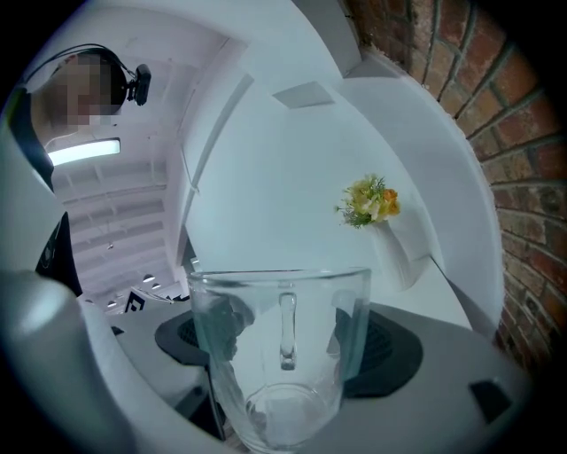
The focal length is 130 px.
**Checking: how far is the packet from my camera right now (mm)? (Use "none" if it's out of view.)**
none

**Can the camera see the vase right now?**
Yes.

